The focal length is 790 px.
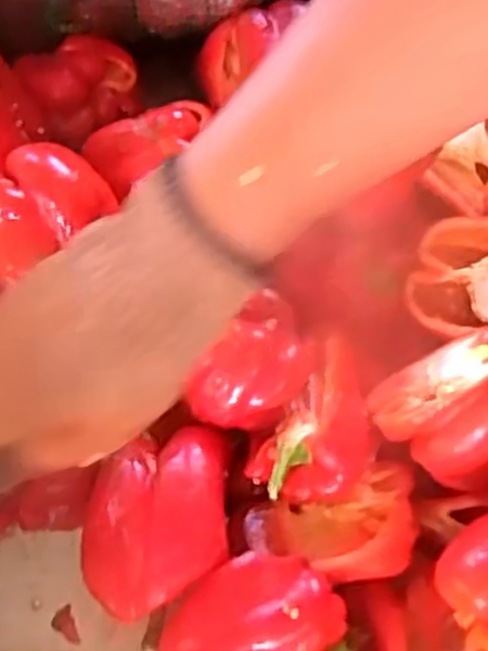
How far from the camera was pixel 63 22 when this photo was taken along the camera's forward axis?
591 millimetres

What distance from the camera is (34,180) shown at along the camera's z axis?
0.473 metres

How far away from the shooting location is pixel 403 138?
283 mm

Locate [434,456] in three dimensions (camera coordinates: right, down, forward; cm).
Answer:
(10.5, 7.1, 46.5)

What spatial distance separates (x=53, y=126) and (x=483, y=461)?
0.384m

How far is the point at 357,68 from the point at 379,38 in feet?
0.044

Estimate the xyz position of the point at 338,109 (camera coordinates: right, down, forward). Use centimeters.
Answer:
(3.3, -7.8, 27.6)

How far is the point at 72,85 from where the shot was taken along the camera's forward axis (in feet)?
1.929

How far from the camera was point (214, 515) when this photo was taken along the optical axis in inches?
18.04

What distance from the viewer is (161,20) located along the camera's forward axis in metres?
0.596

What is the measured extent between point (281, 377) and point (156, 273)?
22.6cm

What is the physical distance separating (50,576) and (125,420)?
11.37 inches

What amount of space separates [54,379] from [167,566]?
20.6cm

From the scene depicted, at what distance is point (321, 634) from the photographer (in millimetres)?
428

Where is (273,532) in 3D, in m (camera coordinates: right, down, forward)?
(0.016, 0.118, 0.476)

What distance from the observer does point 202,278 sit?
26.8 cm

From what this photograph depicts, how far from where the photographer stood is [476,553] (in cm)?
42.8
